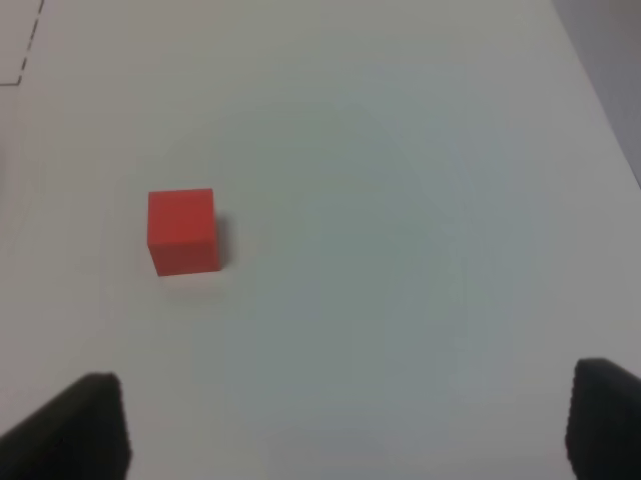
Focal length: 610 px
Question: Sideways adjustment for the red block?
Answer: 81 mm to the left

Question: So how far away from us is the red block in this picture?
Answer: 376 mm

